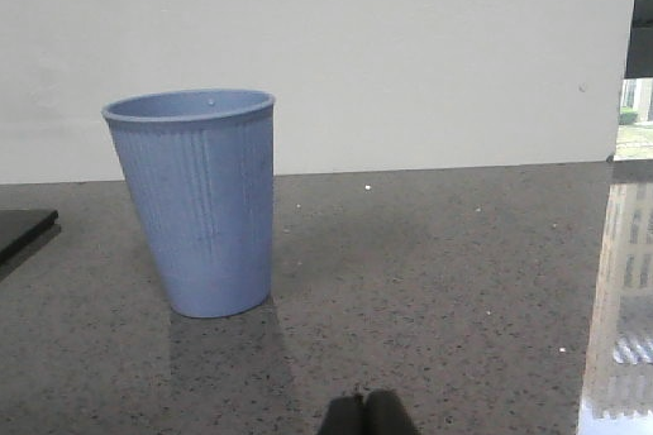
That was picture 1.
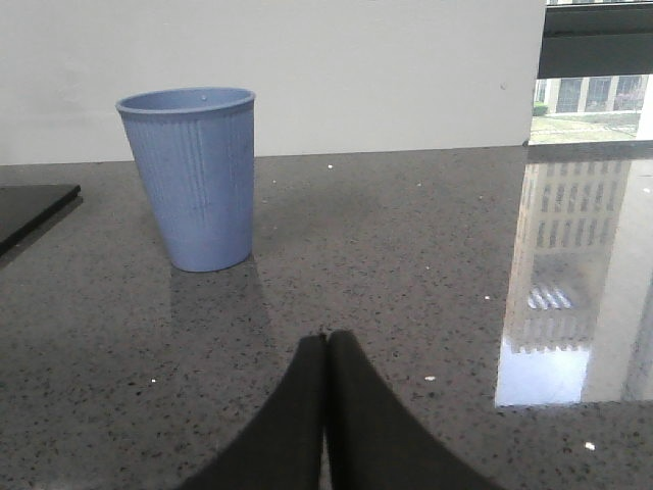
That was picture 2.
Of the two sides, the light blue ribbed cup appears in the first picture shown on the left.
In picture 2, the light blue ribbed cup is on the left.
